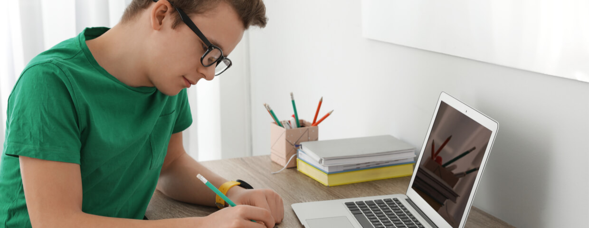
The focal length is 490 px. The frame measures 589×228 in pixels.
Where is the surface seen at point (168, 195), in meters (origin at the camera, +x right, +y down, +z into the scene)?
(-0.28, 0.18, 1.11)

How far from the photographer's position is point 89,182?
875 mm

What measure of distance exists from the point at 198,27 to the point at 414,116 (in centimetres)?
61

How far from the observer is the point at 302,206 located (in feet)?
3.27

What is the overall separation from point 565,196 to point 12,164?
0.95 m

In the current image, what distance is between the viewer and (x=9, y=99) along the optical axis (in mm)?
813

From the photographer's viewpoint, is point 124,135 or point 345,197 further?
point 345,197

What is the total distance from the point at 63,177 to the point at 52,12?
137 cm

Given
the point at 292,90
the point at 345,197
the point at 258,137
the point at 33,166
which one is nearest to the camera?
the point at 33,166

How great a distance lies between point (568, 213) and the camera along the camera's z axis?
2.75 ft

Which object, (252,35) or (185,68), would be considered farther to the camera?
(252,35)

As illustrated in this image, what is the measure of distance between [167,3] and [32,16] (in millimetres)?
1328

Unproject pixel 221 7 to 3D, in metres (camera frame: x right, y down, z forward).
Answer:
(-0.12, -0.18, 0.84)

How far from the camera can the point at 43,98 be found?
749mm

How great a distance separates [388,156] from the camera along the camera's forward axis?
1158 millimetres

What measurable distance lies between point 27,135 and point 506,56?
0.83m

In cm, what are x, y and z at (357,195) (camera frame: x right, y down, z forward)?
(14, 18, 107)

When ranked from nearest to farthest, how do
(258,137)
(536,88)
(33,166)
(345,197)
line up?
(33,166) → (536,88) → (345,197) → (258,137)

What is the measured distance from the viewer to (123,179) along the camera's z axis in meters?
0.97

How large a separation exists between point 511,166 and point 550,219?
0.12m

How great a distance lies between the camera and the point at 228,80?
2.30 metres

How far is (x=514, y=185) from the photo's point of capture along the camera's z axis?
932 mm

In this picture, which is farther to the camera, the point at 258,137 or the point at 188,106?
the point at 258,137
